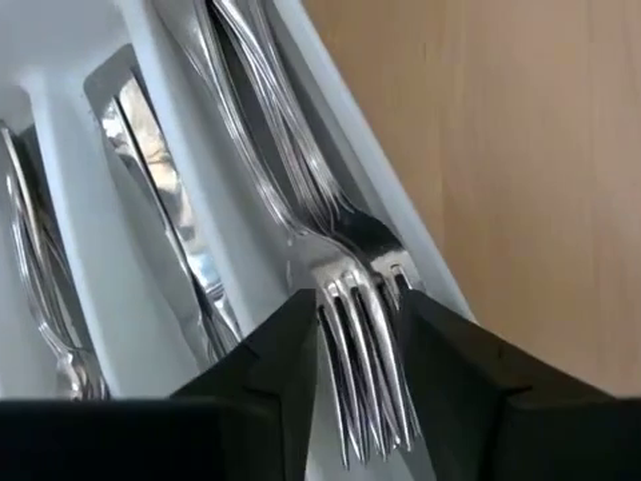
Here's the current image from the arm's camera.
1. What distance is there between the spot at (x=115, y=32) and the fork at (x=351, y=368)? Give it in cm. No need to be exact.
17 centimetres.
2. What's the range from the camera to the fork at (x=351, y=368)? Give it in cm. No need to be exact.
14 centimetres.
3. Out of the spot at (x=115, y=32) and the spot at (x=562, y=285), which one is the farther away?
The spot at (x=115, y=32).
